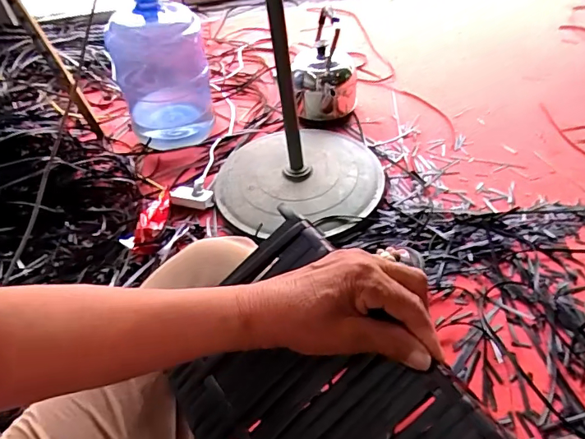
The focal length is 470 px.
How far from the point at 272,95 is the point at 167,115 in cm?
40.4

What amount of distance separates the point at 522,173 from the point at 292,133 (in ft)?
2.078

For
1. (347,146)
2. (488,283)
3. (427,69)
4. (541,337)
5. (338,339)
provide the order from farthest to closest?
(427,69), (347,146), (488,283), (541,337), (338,339)

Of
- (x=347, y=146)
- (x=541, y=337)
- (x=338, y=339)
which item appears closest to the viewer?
(x=338, y=339)

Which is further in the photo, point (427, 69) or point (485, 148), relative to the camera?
point (427, 69)

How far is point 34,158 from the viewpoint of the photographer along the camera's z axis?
50.21 inches

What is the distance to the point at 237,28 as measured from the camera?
1.991 metres

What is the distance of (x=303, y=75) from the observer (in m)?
1.400

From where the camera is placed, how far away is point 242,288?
0.343 metres

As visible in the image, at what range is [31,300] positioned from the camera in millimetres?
320

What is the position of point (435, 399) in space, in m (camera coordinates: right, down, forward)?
(0.097, 0.122, 0.318)

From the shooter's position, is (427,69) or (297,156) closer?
(297,156)

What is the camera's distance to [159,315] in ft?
1.060

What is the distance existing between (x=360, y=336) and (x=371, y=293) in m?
0.031

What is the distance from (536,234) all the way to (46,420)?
1041 mm

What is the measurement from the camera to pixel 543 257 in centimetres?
103.8

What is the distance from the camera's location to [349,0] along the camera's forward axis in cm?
232.0

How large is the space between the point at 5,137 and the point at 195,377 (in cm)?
123.2

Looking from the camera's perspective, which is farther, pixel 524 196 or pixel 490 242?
pixel 524 196

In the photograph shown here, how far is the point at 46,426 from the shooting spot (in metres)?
0.432

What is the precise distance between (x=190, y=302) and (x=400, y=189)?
0.975 meters

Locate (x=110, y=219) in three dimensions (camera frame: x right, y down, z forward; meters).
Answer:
(-0.472, -0.001, 1.217)

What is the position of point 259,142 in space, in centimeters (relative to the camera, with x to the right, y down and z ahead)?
(-9.8, -22.7, 138.4)
